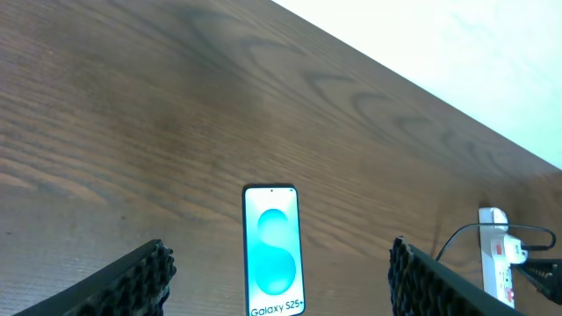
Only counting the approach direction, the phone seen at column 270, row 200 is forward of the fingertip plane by 0.23 meters.
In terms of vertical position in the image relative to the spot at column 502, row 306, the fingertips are further up.
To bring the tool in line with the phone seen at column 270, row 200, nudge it left.
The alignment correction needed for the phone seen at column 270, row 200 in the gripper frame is 0.02 meters left and 0.13 meters down.
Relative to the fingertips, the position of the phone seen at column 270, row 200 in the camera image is higher.
